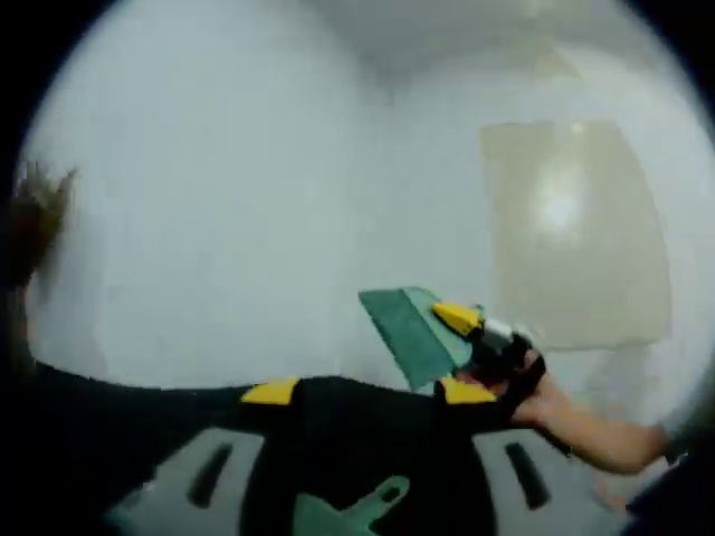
From where the picture was taken, pixel (192,286) is about 0.41 metres away.
Out of pixel (247,276) and pixel (287,189), closest to the camera is pixel (247,276).
Along the camera's viewing axis, pixel (461,317) is 0.24 metres out.
From pixel (461,317) to pixel (247,276) it is 0.50 metres.
From the lens, pixel (429,199) is about 0.72 metres away.
The distance between the lens and pixel (305,217) is 0.69 metres.
